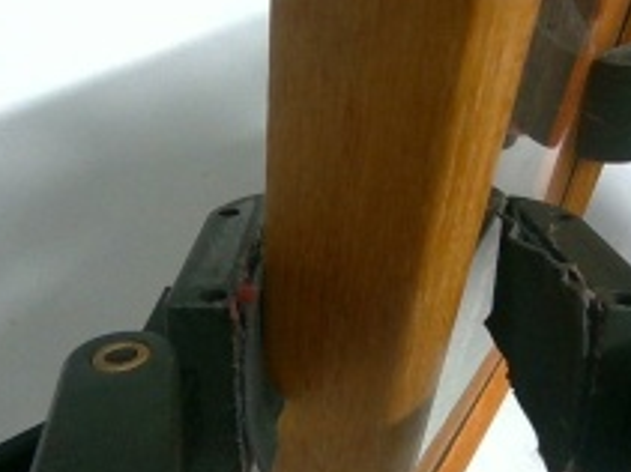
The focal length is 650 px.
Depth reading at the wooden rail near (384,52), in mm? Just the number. 60
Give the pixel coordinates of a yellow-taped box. yellow-taped box not found
